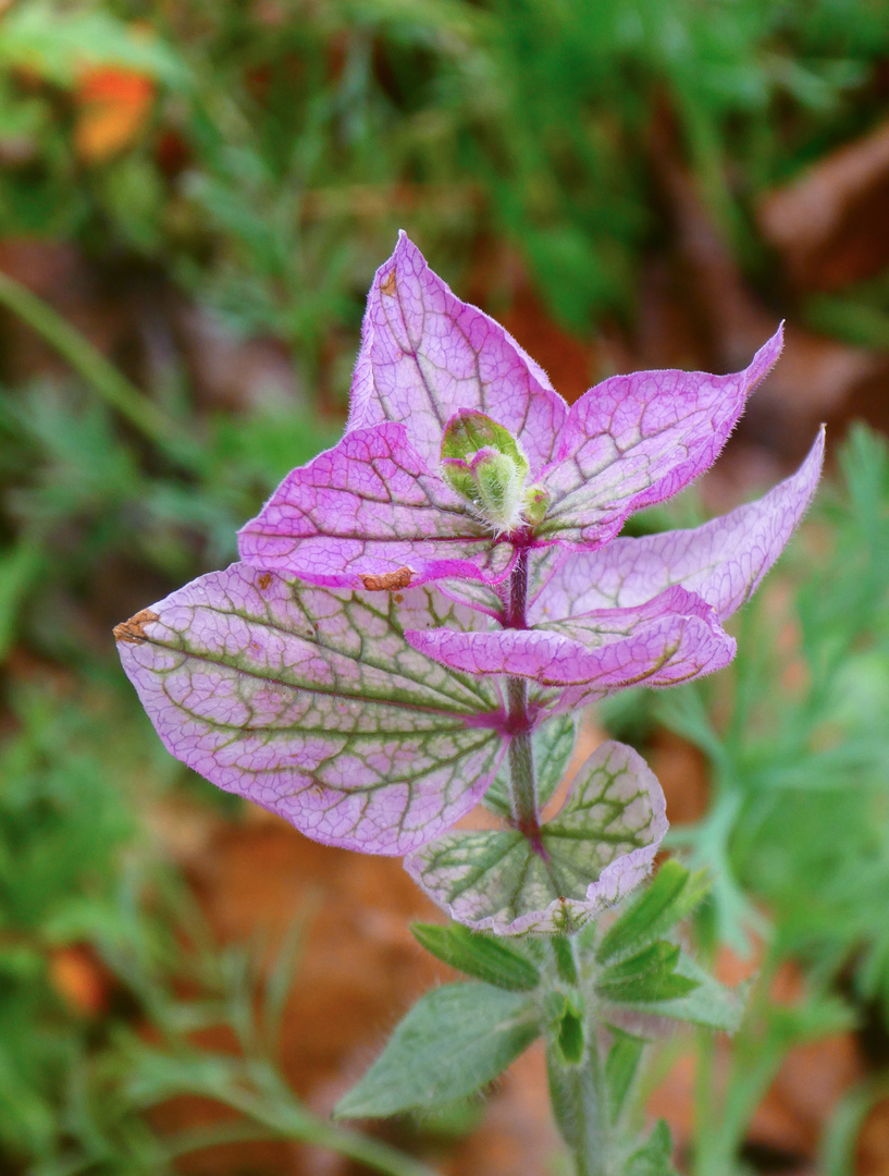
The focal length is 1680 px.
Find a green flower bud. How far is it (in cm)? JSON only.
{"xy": [485, 468], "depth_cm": 9.8}
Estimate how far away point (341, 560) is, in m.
0.099
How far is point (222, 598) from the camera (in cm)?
10.1
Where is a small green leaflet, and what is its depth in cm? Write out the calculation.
Pixel: (559, 855)
Endpoints: (440, 905), (664, 804)
Apparent size = √((664 - 440)² + (905 - 804)²) = 246 px
True size ≈ 1.6 cm
Depth = focal length · true size / apparent size = 1680 · 1.6 / 246 = 10.9 cm
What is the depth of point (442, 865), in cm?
10.7
